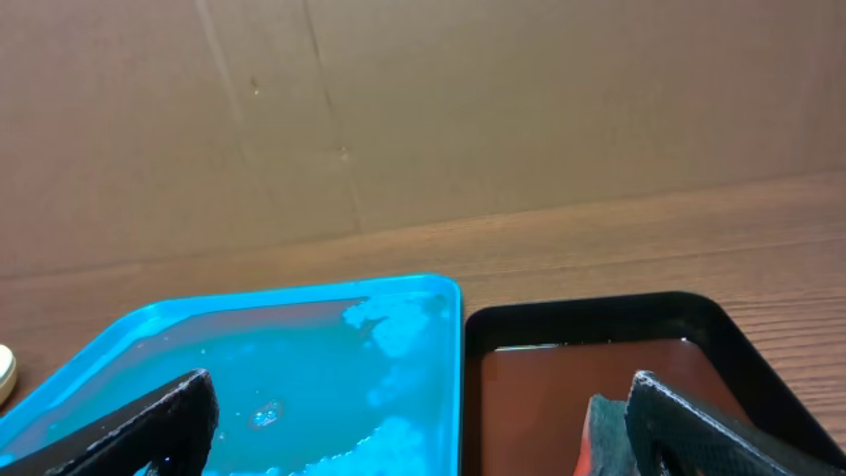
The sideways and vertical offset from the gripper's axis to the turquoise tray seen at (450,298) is 30 mm right and 170 mm down.
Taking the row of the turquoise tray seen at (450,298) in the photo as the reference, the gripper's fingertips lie below it.
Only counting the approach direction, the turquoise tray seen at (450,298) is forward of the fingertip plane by 304 mm.
